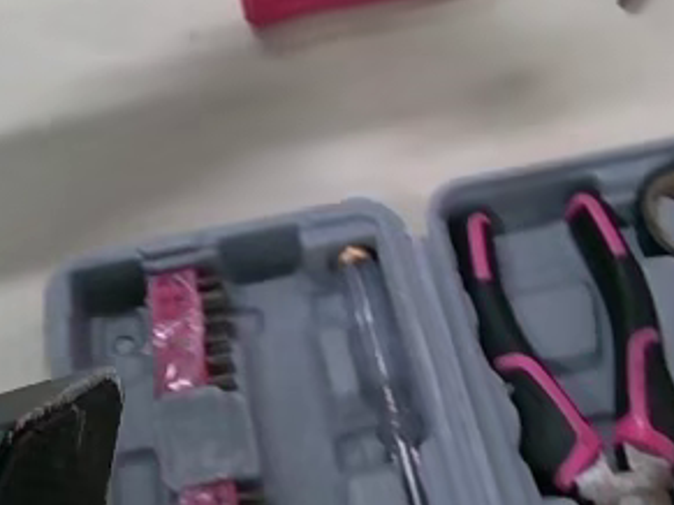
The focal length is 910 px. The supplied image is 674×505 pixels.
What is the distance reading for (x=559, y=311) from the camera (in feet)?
0.943

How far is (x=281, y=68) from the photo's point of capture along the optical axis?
378 millimetres

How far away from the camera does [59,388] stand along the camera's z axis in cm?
9.2

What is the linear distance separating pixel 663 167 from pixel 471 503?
141 millimetres

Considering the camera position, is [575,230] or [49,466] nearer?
[49,466]

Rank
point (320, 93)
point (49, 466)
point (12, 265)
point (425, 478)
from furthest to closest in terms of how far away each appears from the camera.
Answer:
point (320, 93), point (12, 265), point (425, 478), point (49, 466)

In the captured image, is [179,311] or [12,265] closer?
[179,311]

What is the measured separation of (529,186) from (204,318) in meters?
0.119

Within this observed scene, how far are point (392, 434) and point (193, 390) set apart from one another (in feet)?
0.204

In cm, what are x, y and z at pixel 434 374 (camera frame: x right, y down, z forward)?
(2.9, 3.7, 26.9)

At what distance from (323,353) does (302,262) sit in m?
0.036

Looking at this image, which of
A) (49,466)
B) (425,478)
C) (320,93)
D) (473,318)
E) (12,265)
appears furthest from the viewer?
(320,93)

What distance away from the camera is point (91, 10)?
40.9cm

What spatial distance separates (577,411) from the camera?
0.260 meters

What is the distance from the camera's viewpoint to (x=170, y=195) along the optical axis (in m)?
0.343

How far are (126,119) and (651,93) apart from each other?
0.208m

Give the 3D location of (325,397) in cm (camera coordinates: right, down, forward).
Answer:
(-0.4, 4.5, 27.8)

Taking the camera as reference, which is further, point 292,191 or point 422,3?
point 422,3

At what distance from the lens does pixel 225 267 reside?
0.307 metres

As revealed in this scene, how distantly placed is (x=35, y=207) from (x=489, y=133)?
0.175 meters

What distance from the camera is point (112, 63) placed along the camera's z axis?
15.27 inches

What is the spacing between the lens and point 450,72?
369 mm

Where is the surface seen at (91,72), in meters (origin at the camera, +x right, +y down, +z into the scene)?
(-0.103, -0.075, 0.386)
